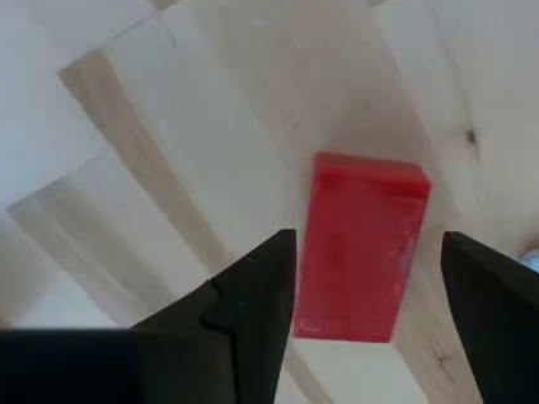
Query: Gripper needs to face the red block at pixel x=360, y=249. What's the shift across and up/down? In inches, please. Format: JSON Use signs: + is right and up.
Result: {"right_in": -0.1, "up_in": -0.3}
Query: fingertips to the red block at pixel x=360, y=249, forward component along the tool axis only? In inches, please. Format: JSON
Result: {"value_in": 0.6}
